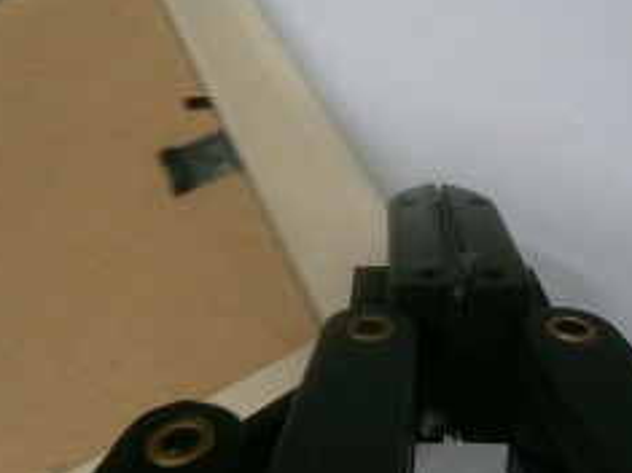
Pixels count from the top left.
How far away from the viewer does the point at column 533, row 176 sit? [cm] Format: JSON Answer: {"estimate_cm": 15}
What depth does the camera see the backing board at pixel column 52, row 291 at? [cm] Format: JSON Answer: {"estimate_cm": 15}
